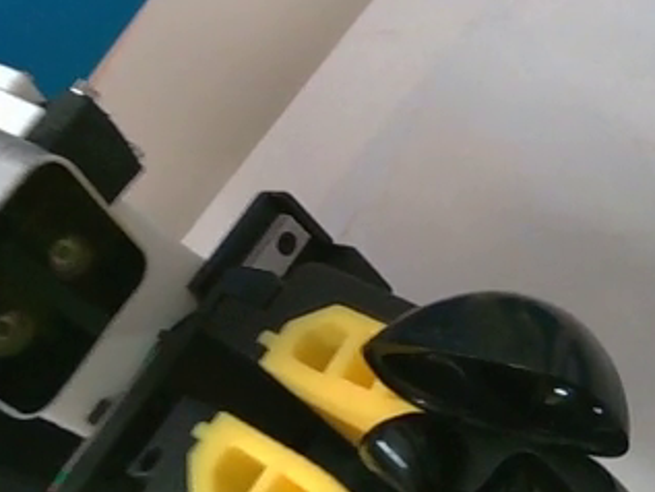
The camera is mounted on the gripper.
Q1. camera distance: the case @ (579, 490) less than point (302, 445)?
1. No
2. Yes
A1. 2. Yes

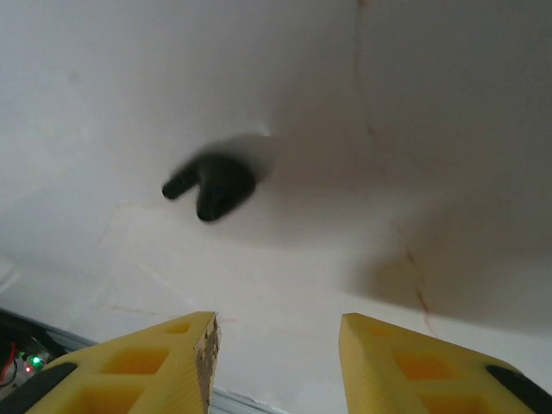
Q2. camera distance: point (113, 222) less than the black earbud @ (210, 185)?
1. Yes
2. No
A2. 2. No

